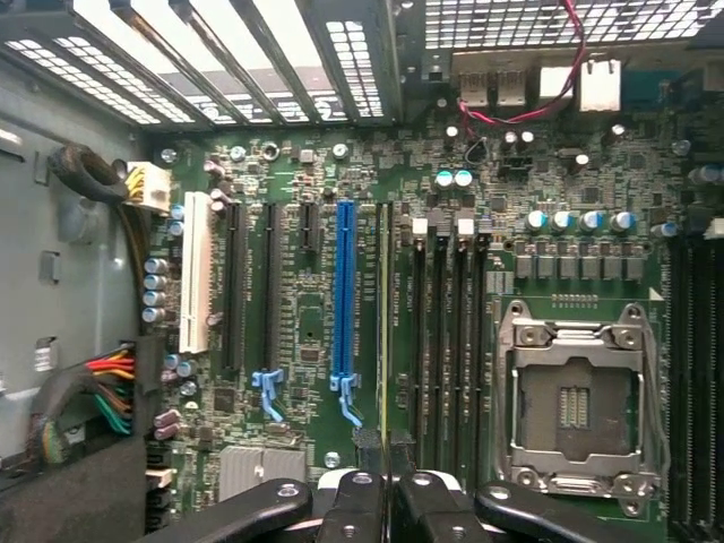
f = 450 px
### What depth does the camera see the motherboard at pixel 303,329 at, in cm?
About 24.3 cm.

### how far away is the spot at pixel 235,371 from the camera in this shot
Use cm.
About 24.7 cm.

### Compute the depth of the spot at pixel 100,70 in camera coordinates. Use cm.
About 18.5 cm.

